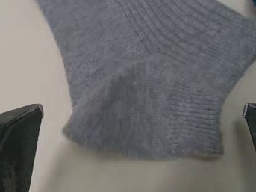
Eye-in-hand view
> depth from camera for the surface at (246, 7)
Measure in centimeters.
13.1
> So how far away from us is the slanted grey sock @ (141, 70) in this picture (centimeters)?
11.9
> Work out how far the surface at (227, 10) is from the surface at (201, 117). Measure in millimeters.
51
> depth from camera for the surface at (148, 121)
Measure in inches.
4.6
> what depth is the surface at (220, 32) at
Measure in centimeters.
12.5
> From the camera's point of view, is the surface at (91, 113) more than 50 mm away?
Yes
